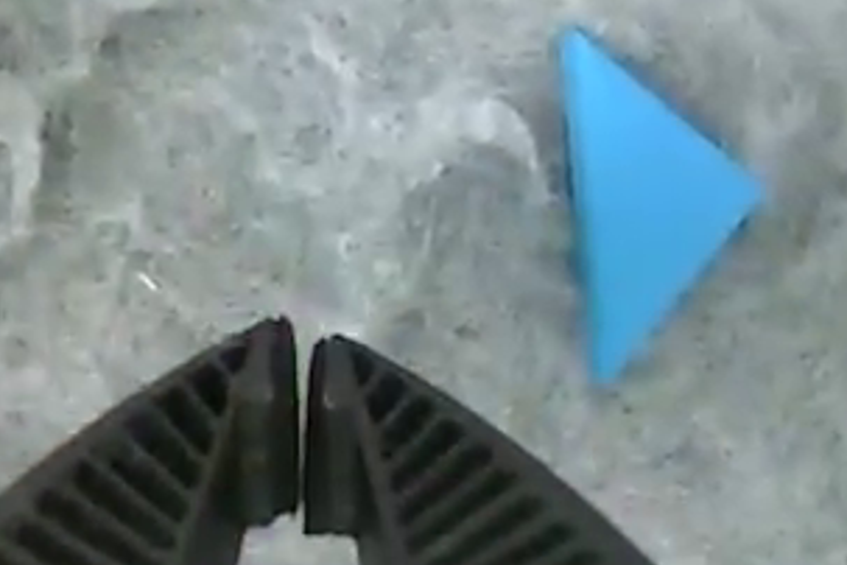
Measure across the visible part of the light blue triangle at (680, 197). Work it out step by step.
Actual size ≈ 2.6 cm
Endpoints: (572, 207), (762, 190)
Size in the image = sqrt((762 - 572)^2 + (207 - 190)^2) = 191 px
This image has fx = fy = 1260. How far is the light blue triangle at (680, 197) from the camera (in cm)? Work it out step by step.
Distance = focal length * actual size / size in the image = 1260 * 2.6 / 191 = 17.2 cm
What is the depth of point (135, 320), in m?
0.176
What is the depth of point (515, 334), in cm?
17.8
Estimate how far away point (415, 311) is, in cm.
17.7
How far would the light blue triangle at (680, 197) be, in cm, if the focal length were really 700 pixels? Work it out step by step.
Distance = focal length * actual size / size in the image = 700 * 2.6 / 191 = 9.5 cm
